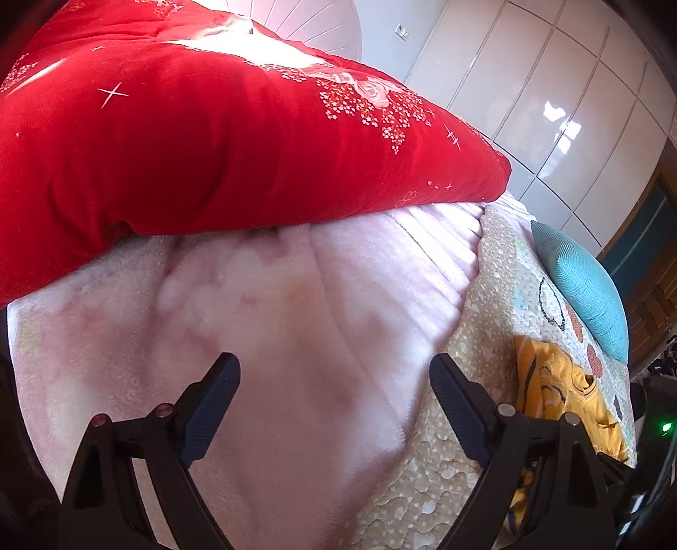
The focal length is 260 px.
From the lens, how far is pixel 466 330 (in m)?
0.23

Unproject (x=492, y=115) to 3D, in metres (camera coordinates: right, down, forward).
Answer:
(1.187, -1.263, 1.386)

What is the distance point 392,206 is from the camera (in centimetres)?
30.7

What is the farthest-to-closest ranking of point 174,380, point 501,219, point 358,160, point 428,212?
point 501,219 → point 428,212 → point 358,160 → point 174,380

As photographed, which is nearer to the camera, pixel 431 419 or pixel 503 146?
pixel 431 419

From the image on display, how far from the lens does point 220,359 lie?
101mm

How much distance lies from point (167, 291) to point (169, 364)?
0.187ft

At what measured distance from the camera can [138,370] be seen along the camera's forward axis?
0.11 metres

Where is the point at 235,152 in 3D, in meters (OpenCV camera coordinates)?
(-0.062, -0.081, 0.138)

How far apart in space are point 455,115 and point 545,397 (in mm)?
2149

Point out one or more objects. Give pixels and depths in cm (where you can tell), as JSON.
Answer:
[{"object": "thick red quilt", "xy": [203, 140], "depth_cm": 11.9}, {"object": "pink blanket", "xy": [262, 330], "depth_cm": 17.4}, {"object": "sweater", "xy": [554, 381]}]

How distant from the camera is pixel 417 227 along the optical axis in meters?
0.34

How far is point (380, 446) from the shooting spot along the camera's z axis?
0.461ft

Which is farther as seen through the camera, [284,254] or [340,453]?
[284,254]

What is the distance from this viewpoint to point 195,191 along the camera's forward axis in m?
0.14

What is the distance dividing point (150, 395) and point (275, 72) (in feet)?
0.82

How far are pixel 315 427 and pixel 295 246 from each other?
0.15 meters

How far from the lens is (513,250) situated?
17.65 inches
